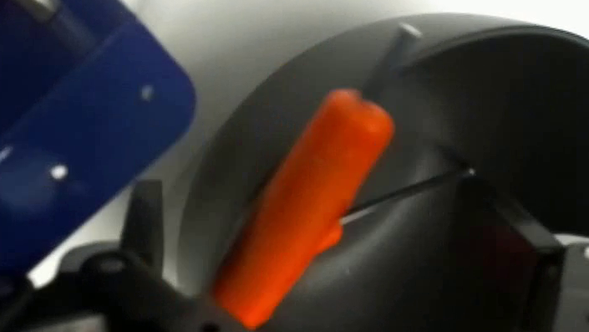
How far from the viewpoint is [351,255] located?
299mm

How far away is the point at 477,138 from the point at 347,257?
81mm

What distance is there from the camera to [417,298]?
0.296 m

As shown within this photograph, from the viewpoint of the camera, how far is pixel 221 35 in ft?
0.727

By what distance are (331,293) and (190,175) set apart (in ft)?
0.323

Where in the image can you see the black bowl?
(549, 109)

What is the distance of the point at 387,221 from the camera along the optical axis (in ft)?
0.976

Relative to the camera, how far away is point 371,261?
300 millimetres

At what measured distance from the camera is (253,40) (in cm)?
22.9

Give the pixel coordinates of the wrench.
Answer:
(303, 205)

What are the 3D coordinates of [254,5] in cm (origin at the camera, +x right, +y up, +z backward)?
(-1.5, 5.8, -22.3)

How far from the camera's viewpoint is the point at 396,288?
299mm

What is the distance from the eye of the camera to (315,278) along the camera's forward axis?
0.296m

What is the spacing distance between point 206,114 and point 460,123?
111 millimetres

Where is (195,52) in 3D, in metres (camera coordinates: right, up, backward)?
(-0.036, 0.041, -0.218)
